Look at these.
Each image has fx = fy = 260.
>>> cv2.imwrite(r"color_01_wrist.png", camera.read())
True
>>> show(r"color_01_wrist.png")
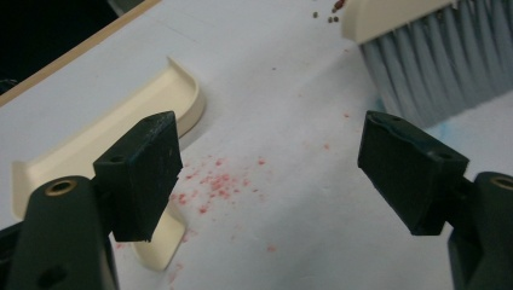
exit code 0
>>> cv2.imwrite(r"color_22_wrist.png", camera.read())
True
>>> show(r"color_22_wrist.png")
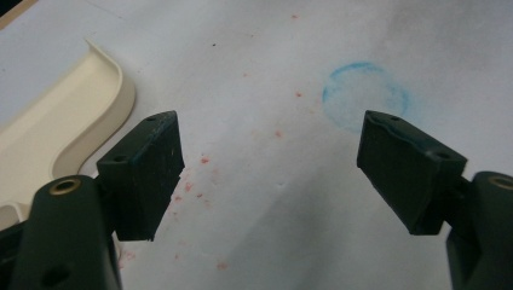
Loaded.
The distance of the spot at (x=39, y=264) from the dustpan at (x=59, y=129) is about 186 millimeters.
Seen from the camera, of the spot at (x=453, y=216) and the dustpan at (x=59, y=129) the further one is the dustpan at (x=59, y=129).
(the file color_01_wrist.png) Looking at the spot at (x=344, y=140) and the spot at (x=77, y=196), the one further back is the spot at (x=344, y=140).
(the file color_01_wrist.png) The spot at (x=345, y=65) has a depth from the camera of 216 millimeters.
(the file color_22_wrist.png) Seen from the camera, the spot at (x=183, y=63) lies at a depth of 200 millimeters.
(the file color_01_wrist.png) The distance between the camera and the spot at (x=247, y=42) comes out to 273 millimeters.
